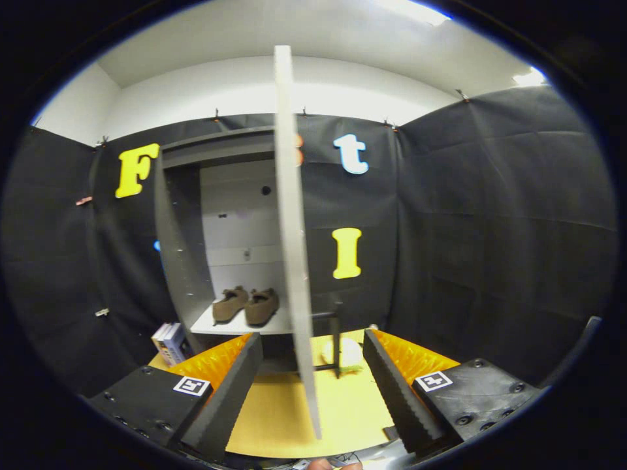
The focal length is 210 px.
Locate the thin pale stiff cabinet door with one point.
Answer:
(294, 249)

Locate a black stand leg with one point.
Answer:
(337, 339)

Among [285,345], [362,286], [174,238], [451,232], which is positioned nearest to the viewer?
[174,238]

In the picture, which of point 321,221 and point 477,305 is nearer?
point 477,305

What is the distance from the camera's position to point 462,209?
820mm

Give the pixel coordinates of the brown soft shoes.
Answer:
(245, 305)

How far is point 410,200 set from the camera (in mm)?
1163

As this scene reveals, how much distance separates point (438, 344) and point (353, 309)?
60.5cm

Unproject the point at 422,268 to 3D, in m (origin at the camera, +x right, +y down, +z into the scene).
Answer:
(0.624, 0.215, 1.103)

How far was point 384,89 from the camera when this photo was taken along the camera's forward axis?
1.16 meters

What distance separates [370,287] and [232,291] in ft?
2.81

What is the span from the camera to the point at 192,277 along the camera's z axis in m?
0.61

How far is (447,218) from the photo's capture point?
91.9cm

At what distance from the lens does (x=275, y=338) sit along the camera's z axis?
2.517ft

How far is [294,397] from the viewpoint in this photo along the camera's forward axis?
525 mm

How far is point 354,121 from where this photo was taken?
3.671ft

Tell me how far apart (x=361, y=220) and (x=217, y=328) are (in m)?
0.94

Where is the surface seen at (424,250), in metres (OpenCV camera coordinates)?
(0.625, 0.093, 1.086)

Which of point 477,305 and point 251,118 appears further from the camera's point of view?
point 251,118

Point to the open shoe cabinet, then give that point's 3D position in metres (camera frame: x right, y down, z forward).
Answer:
(196,215), at (-0.429, -0.085, 0.701)

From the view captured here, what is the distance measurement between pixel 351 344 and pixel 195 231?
777mm
